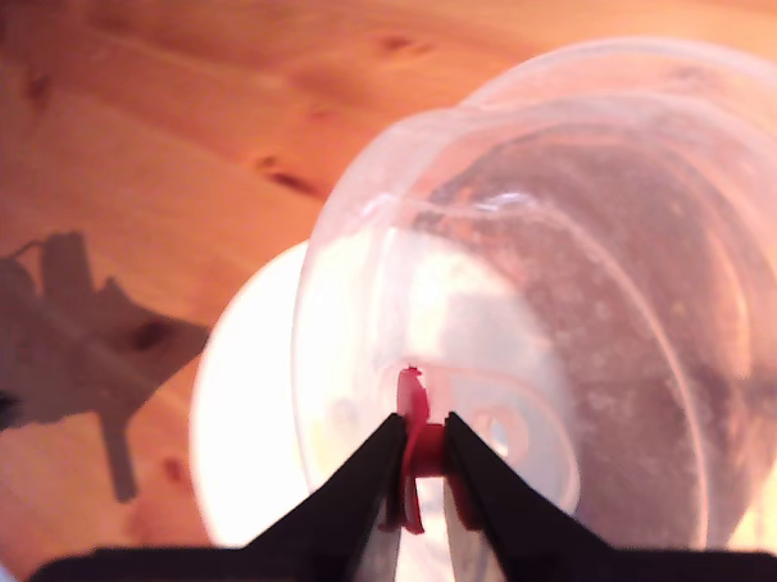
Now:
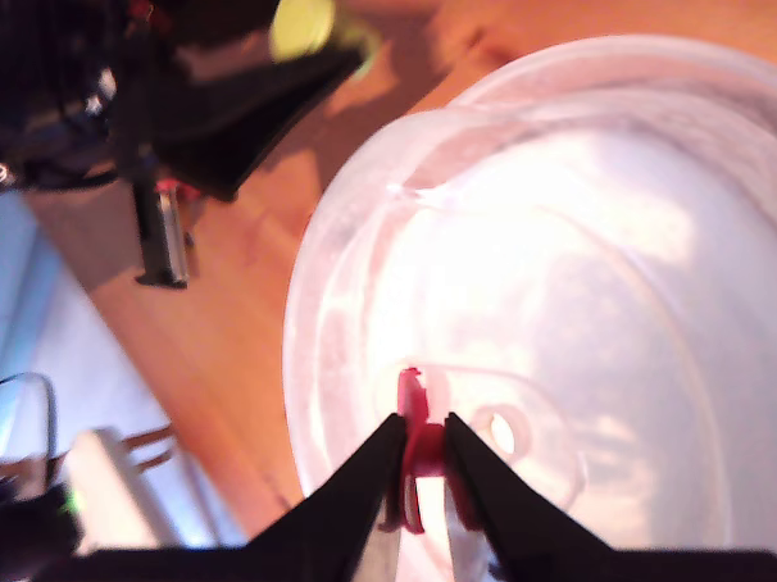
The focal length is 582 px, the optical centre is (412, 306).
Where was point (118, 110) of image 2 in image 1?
out of view
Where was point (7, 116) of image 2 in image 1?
out of view
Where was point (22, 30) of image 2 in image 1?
out of view
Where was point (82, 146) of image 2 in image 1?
out of view
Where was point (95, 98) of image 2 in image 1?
out of view
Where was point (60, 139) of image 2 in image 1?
out of view
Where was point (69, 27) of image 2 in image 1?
out of view
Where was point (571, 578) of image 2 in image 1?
on the gripper
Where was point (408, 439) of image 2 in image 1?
on the gripper
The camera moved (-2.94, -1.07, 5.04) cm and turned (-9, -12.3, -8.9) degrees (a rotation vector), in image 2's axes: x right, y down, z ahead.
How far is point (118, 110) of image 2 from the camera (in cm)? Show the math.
In image 1: out of view, so can't triangulate
Estimated depth ≈ 20.1 cm
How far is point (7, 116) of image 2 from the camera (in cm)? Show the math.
In image 1: out of view, so can't triangulate
Estimated depth ≈ 20.9 cm
